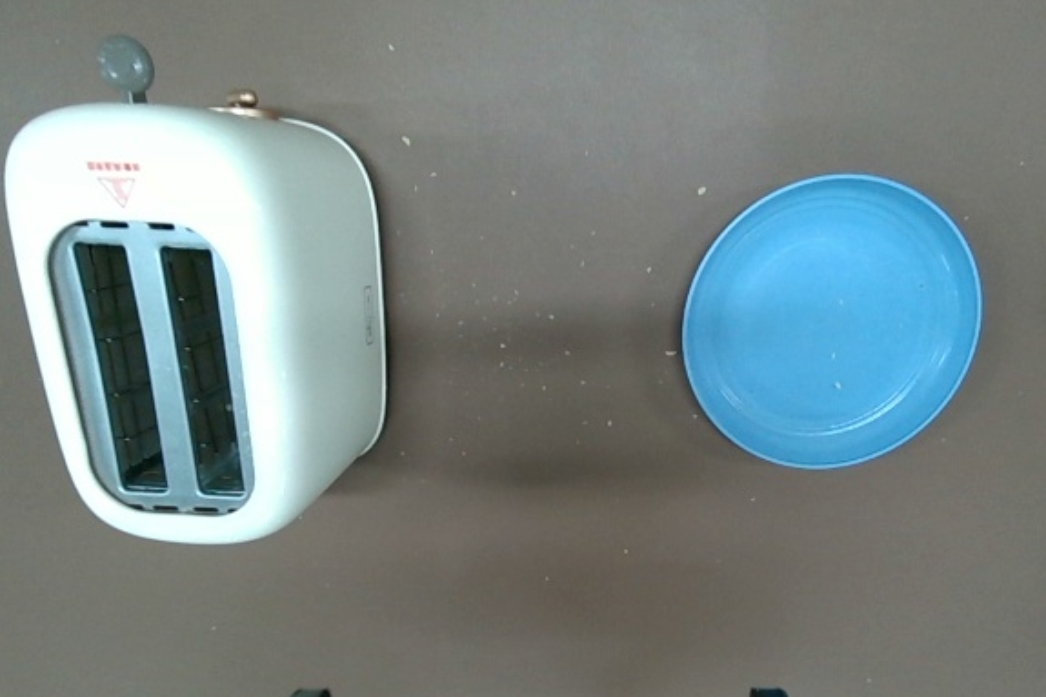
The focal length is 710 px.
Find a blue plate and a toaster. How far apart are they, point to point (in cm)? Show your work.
Blue plate: at (834, 312), depth ≈ 48.5 cm
Toaster: at (195, 246), depth ≈ 32.9 cm
Offset across the image ≈ 35.4 cm
Depth offset = 48.5 - 32.9 = 15.6 cm
Total distance = √(offset across the image² + depth offset²) = √(35.4² + 15.6²) = 38.7 cm
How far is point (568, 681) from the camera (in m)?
0.603
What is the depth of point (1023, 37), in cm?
43.0
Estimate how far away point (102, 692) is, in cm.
62.1
